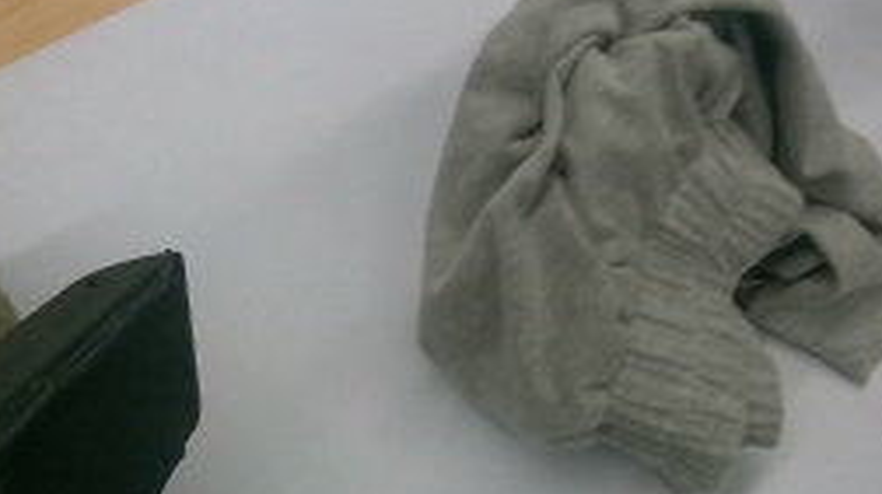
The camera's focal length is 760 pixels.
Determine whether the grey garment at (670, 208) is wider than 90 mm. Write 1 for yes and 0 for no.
1
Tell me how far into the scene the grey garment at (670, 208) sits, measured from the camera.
About 243 mm.
